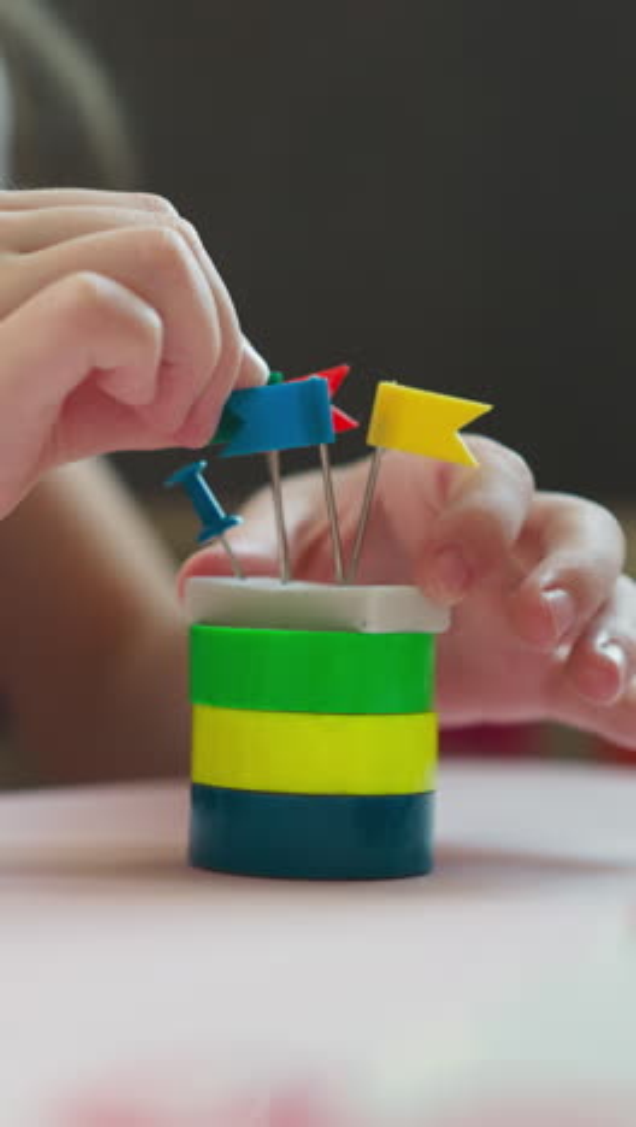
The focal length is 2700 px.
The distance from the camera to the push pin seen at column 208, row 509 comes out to 40.8 centimeters.
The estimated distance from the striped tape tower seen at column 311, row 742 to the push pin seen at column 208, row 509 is 4.3 centimeters.
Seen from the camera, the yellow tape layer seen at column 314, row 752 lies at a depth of 38.7 centimeters.
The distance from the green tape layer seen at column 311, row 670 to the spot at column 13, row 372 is 6.2 centimeters.
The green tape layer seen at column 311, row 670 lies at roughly 38.6 centimeters from the camera.
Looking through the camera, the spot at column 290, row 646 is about 38.6 centimeters away.
